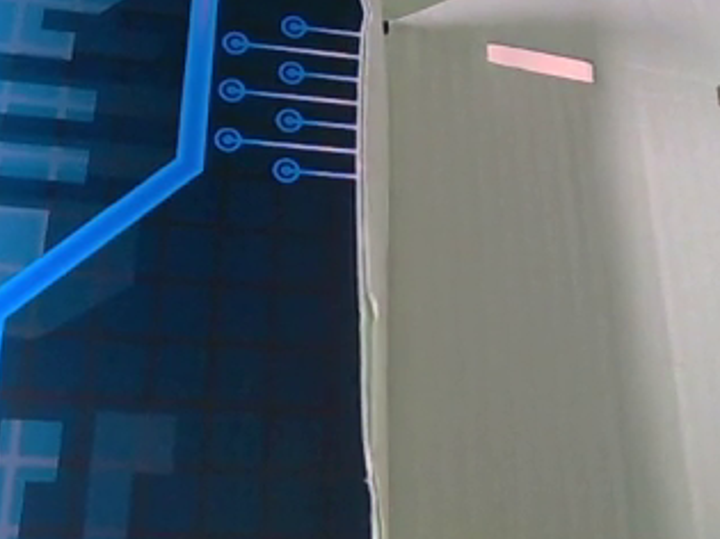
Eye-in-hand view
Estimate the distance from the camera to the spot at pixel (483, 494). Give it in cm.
13.0 cm
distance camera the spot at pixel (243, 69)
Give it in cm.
60.3 cm
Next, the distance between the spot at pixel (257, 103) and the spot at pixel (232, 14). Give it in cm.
7.0 cm
